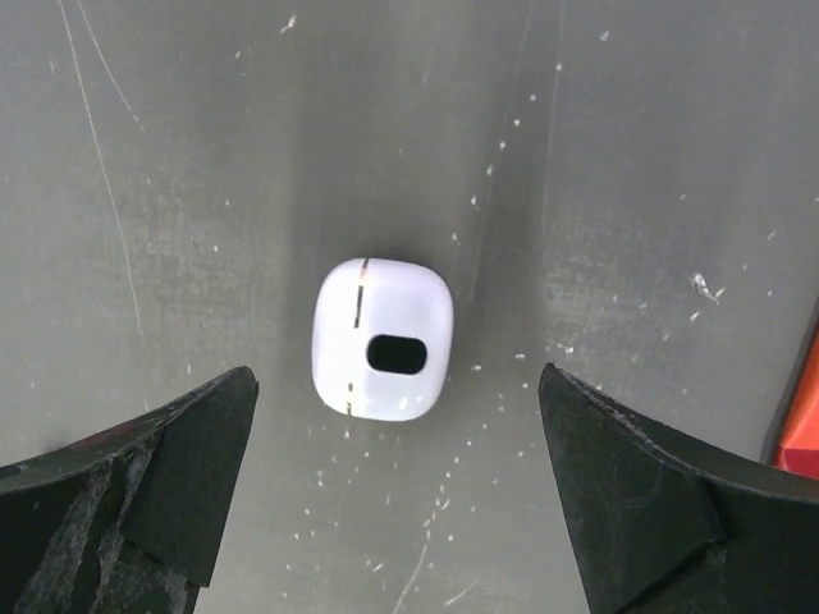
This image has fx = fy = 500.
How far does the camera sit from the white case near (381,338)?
156 millimetres.
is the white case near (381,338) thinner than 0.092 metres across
Yes.
